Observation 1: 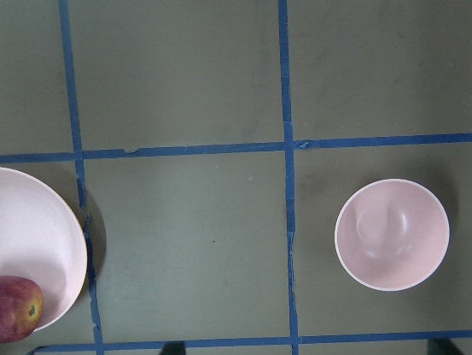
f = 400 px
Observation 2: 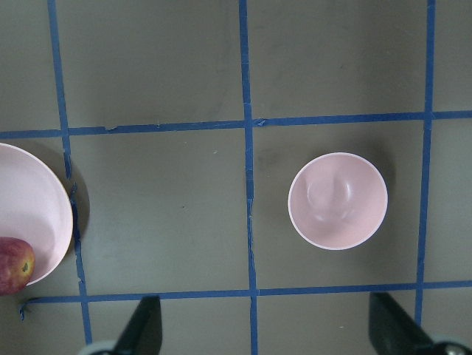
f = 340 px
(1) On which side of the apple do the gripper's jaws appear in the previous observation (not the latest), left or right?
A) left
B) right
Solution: B
